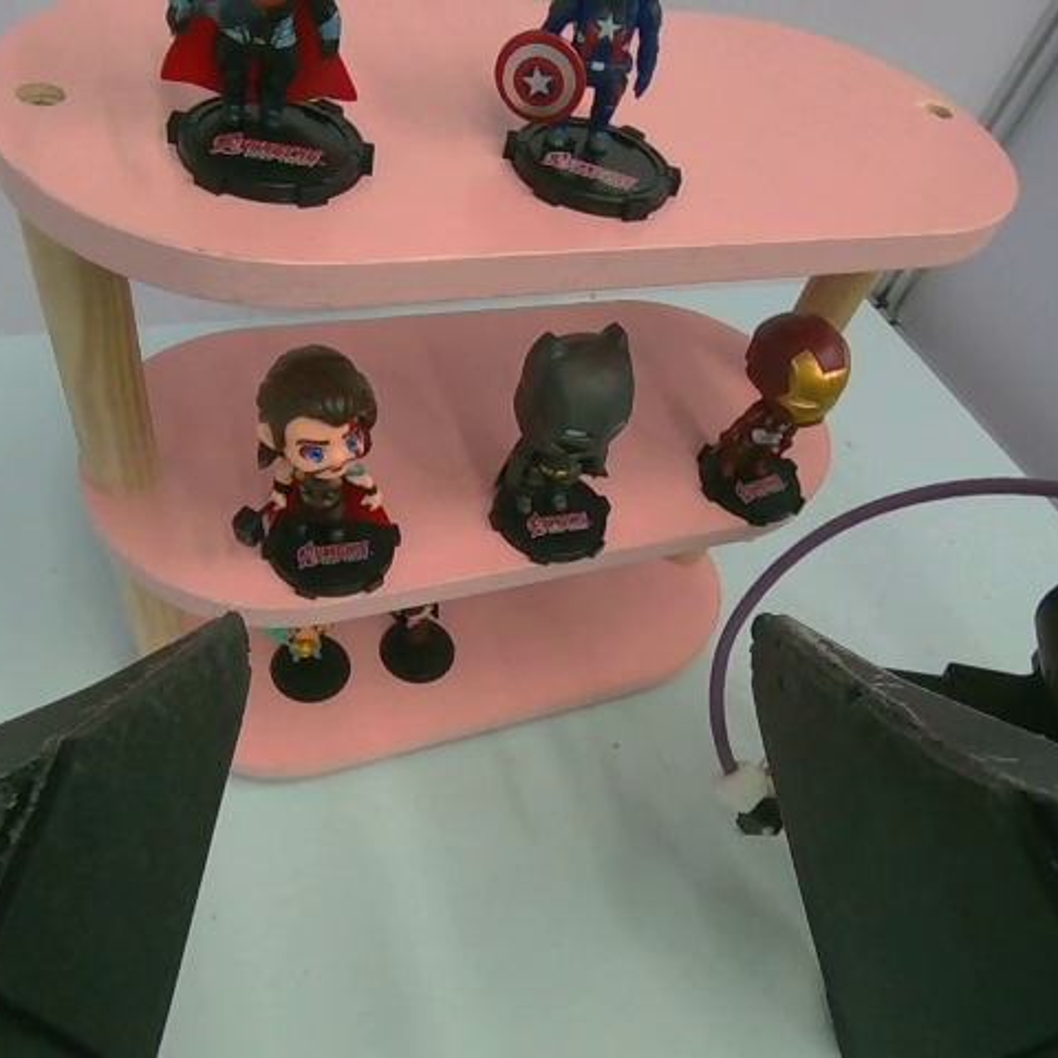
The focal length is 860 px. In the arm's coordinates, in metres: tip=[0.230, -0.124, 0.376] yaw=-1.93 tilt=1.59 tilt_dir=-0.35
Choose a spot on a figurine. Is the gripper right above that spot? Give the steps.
Figurine: at (799, 358)
Going straight down, the gripper lands at: (363, 1046)
Gap right in the image ≈ 0.150 m
Gap up in the image ≈ 0.222 m
Image right, in the arm's axes = (cos(yaw), sin(yaw)) = (cos(-1.93), sin(-1.93)) = (-0.352, -0.936)
Image up, in the arm's axes = (-sin(yaw), cos(yaw)) = (0.936, -0.352)
Move = gap right · image right + gap up · image up = 0.150 · (-0.352, -0.936) + 0.222 · (0.936, -0.352) = (0.155, -0.219) m
Target = tip + move = (0.230, -0.124) + (0.155, -0.219) = (0.385, -0.343) m
Length of the move = √(0.155² + (-0.219)²) = 0.268 m
Lined up (within 0.02 m)? 0.268 ≥ 0.02, so no
